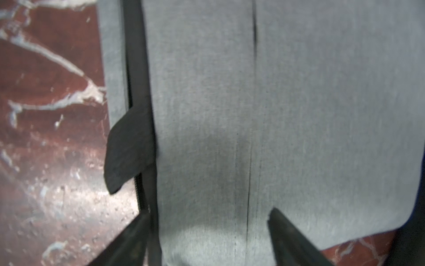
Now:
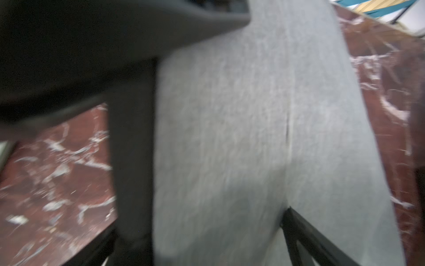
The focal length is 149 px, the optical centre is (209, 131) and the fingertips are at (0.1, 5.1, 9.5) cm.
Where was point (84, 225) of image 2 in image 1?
[21, 131]
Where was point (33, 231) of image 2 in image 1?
out of view
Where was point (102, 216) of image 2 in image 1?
[48, 123]
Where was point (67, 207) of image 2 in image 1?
out of view
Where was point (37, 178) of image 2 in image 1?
out of view
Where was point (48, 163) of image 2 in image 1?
out of view
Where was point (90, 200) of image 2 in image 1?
[26, 97]
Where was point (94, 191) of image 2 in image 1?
[32, 86]
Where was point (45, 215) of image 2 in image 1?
out of view
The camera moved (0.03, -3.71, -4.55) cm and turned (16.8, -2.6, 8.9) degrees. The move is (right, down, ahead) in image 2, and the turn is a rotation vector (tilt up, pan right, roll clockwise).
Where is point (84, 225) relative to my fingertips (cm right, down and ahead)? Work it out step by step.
Match in image 1: (21, 131)
Lens distortion: small
Corrected for the turn = (21, 131) rotated by (-16.8, 2.6, -8.9) degrees = (31, 204)
Shift in x = 31 - 84 = -53 px
Pixels from centre = 31 - 209 = -178 px
Depth = (focal length · move right - pixels from centre · move ahead) / shift = (149 · 0.03 - (-178) · (-4.55)) / (-53) = (4.47 - 809.9) / (-53) = -805.43 / (-53) = 15.2 cm
Right of the camera ≈ -12.8 cm
Down from the camera ≈ 9.0 cm
From the fingertips = (right, down, depth) - fingertips = (-12.8, 9.0, 15.2) - (0.1, 5.1, 9.5) = (-12.9, 3.9, 5.7) cm
Between the fingers? no
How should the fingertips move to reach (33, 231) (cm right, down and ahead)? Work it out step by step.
Match in image 1: out of view, so can't triangulate
Depth ≈ 14.1 cm
Right of the camera ≈ -16.6 cm
Down from the camera ≈ 8.8 cm
From the fingertips = (right, down, depth) - fingertips = (-16.6, 8.8, 14.1) - (0.1, 5.1, 9.5) = (-16.7, 3.7, 4.6) cm
Between the fingers? no
